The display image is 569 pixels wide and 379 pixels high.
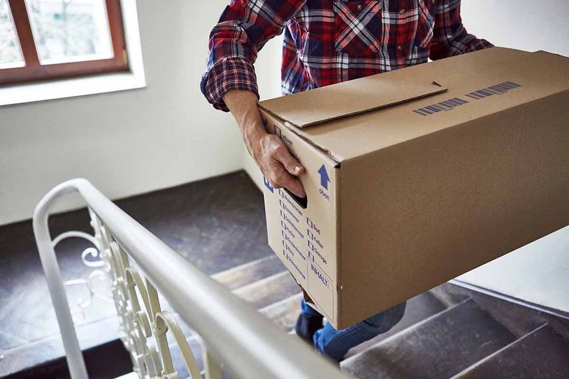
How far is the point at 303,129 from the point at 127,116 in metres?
2.15

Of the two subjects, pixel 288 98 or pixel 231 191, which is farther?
pixel 231 191

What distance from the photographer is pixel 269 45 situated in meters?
2.58

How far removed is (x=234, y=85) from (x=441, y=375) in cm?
97

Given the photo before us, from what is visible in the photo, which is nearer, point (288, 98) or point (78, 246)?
point (288, 98)

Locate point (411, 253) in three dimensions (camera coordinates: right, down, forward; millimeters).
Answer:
(201, 101, 757)

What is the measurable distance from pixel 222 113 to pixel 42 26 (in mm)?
1044

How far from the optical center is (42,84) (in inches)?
99.9

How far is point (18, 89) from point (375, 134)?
7.85ft

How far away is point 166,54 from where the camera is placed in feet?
8.42

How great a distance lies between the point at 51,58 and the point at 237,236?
1378mm

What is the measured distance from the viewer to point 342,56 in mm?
983

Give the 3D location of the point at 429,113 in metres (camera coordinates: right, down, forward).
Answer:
(0.22, -0.11, 0.71)

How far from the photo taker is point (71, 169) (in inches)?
103

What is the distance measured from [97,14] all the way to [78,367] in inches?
73.3

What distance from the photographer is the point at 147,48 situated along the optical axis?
2510 millimetres

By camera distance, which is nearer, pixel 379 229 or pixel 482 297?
pixel 379 229

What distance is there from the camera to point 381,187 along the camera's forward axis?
0.65 meters

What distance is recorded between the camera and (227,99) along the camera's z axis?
880 mm

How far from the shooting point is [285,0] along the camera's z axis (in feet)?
2.96

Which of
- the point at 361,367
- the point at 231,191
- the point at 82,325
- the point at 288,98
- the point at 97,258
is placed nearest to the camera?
the point at 288,98

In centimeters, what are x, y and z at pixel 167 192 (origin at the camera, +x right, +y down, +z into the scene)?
(-72, 2, 292)

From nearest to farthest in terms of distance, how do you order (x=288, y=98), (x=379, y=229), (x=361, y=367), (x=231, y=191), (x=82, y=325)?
(x=379, y=229)
(x=288, y=98)
(x=361, y=367)
(x=82, y=325)
(x=231, y=191)
